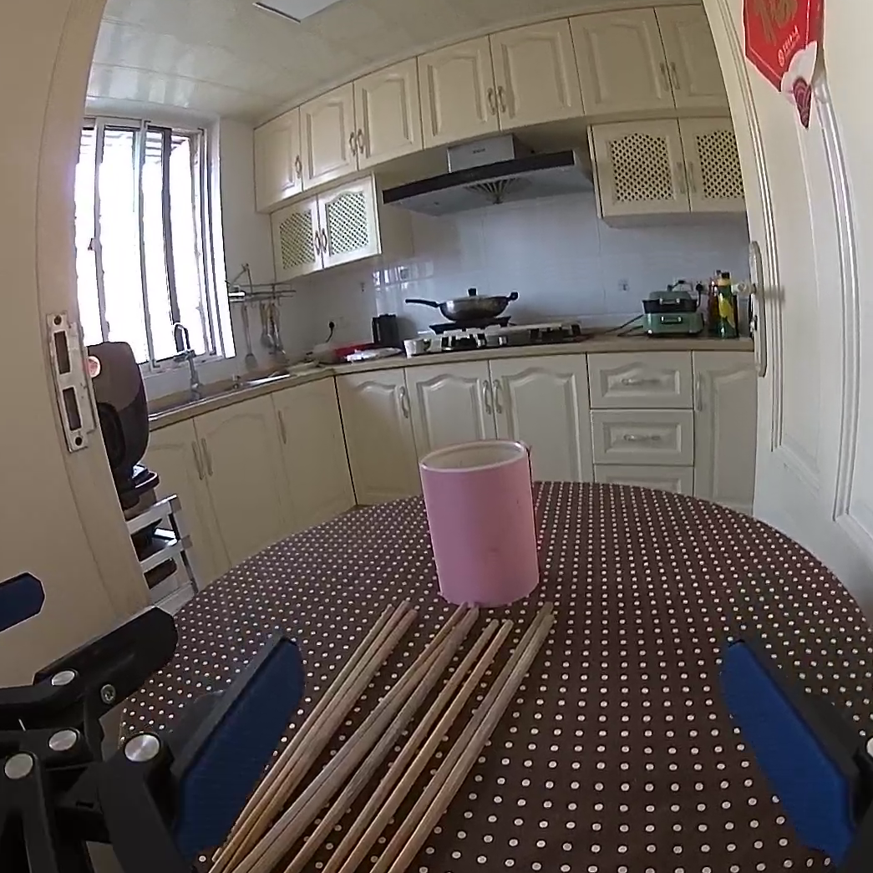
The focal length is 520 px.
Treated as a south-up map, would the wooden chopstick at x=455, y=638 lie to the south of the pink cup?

no

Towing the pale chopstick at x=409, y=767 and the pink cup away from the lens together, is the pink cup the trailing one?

no

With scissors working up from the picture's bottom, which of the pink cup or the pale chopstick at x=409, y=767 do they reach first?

the pale chopstick

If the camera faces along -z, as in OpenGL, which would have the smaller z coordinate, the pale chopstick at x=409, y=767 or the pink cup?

the pink cup

